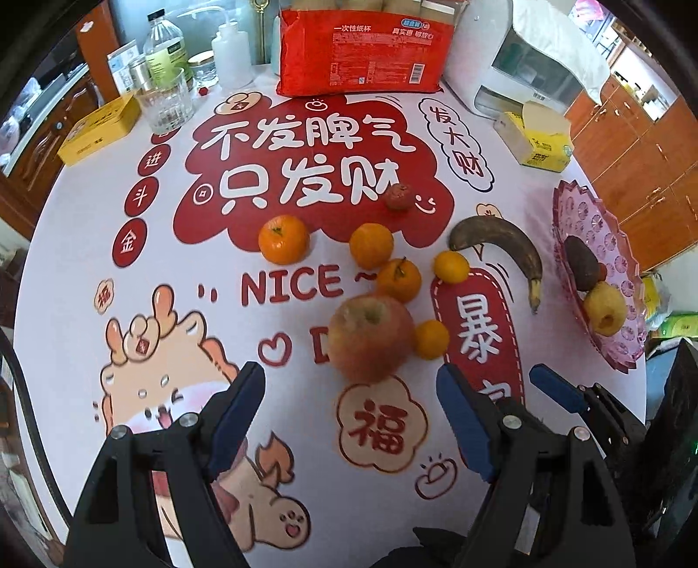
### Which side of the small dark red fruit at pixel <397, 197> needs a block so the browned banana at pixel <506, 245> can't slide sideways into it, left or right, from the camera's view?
Right

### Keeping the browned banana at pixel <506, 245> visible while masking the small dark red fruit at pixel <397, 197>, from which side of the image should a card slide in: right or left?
Left

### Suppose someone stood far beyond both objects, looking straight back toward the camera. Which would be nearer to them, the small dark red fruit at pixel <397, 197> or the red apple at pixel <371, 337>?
The small dark red fruit

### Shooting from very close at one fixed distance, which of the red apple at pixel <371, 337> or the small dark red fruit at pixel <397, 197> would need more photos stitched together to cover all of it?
The red apple

